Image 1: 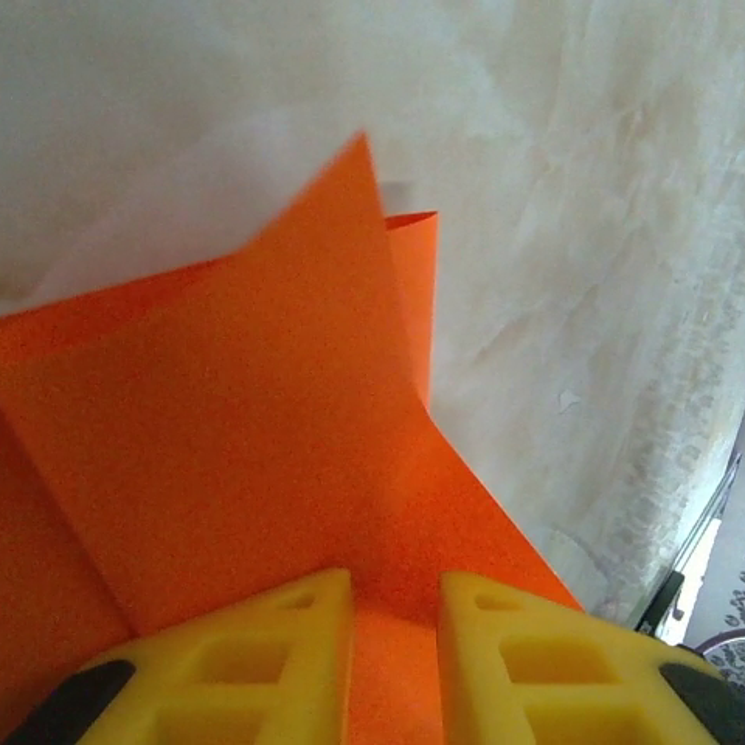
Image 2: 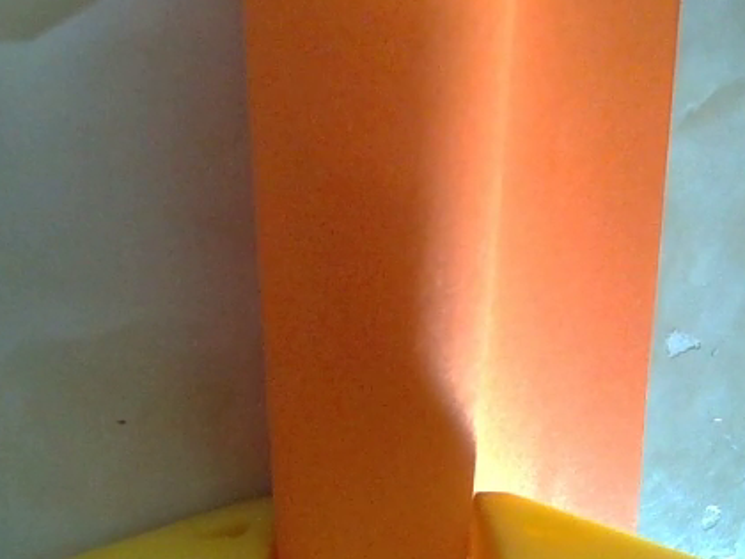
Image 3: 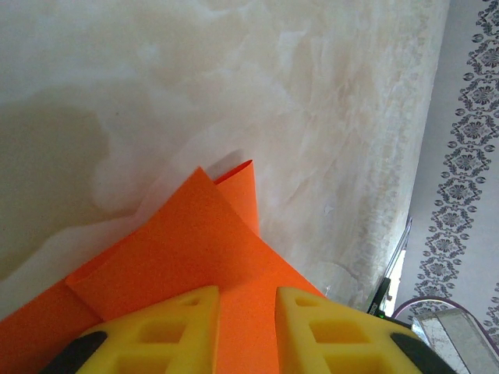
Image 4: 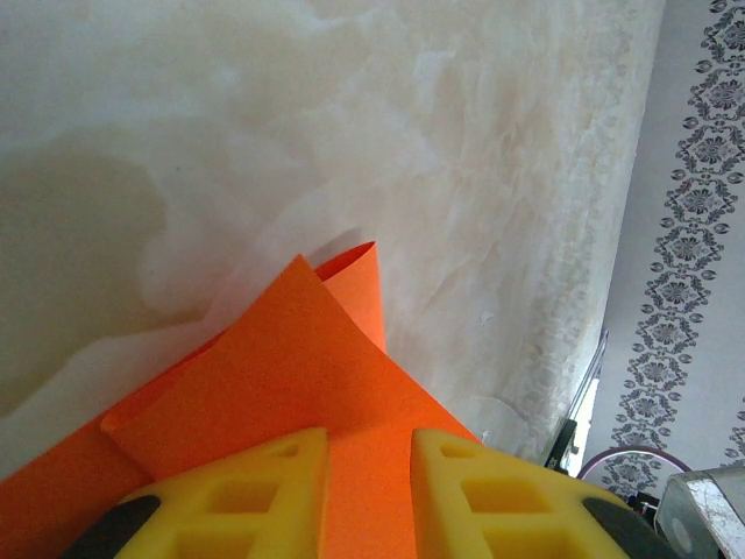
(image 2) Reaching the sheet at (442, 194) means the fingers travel 0.2 inches right, 2.0 inches up and 0.5 inches back.
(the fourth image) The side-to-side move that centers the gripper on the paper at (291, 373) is 0.5 inches left.
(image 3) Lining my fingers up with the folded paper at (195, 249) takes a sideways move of 0.6 inches left.
